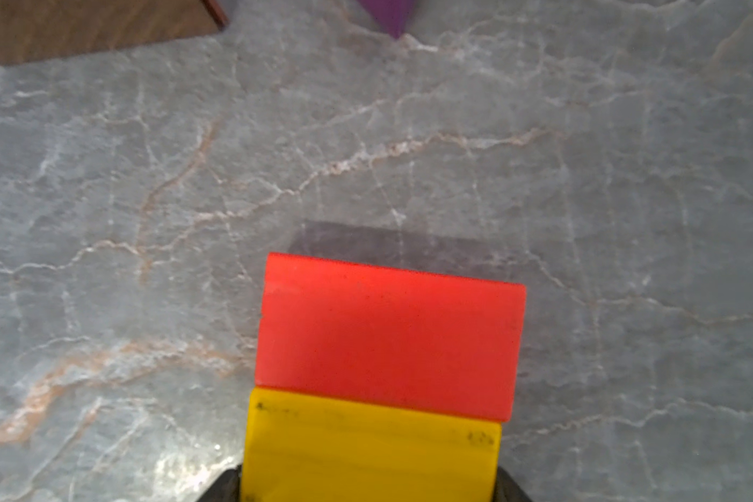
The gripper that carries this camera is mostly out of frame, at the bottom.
up or down, gripper frame, gripper line to the red block at (392, 335), how far
Round it. 4 centimetres up.
Hand frame: the yellow block at (369, 465)'s up/down offset from the tool axis? Round it. 2 centimetres up.
How far is the brown wedge from the tool's pointing line, up or down, in the wrist camera image? Round it. 10 centimetres up.
Depth reading at the red block at (392, 335)? Round it. 8 centimetres.
Give me the depth of the brown wedge. Round it. 8 centimetres.
In this picture, the brown wedge is left of the gripper or right? Left.
